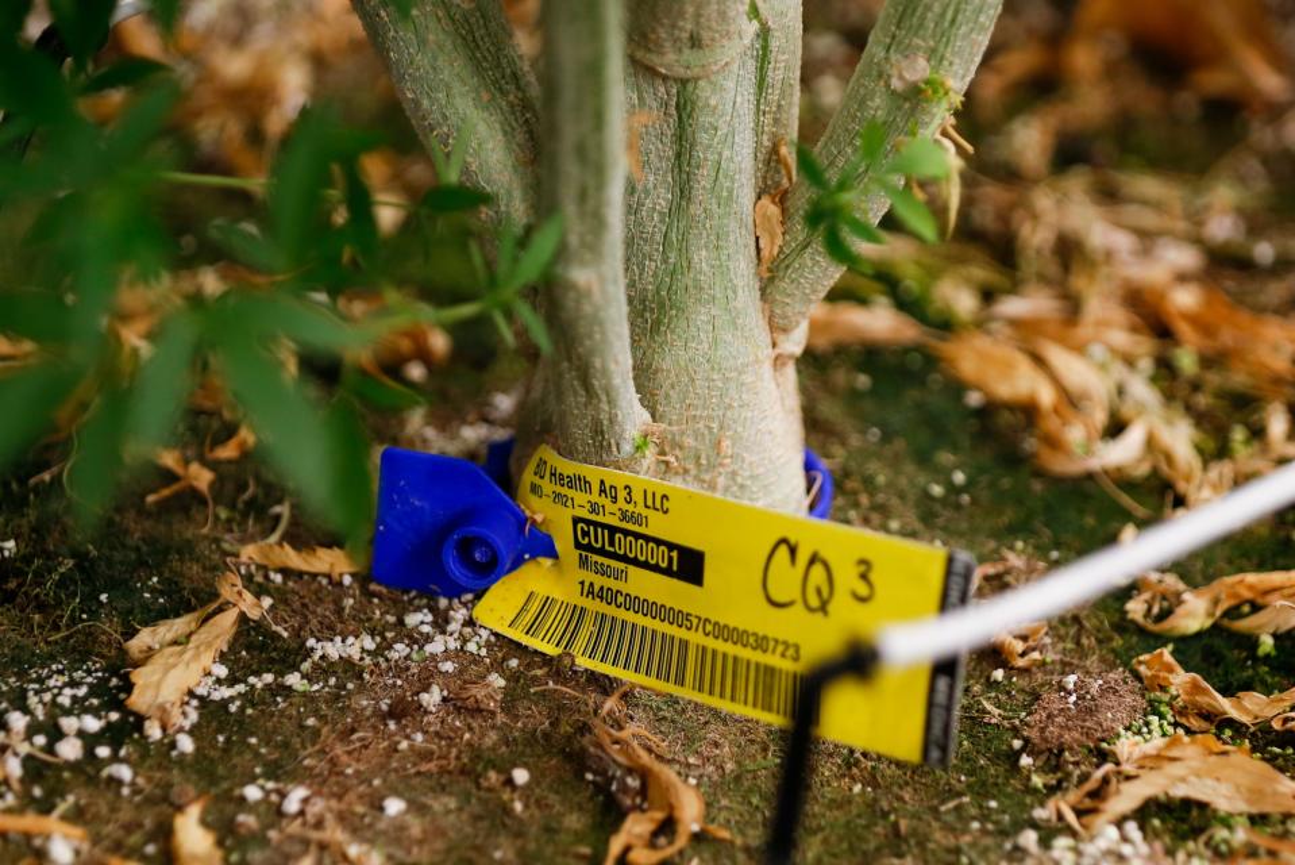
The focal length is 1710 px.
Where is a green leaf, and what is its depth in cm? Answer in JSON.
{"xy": [301, 435], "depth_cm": 21.7}
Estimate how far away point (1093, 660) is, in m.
0.308
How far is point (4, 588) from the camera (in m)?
0.301
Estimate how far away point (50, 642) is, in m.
0.291
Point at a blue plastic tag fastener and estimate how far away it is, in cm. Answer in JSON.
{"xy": [474, 522], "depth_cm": 29.9}
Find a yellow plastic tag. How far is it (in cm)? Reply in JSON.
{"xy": [731, 602], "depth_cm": 27.3}
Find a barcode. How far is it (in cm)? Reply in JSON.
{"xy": [658, 654], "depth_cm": 28.3}
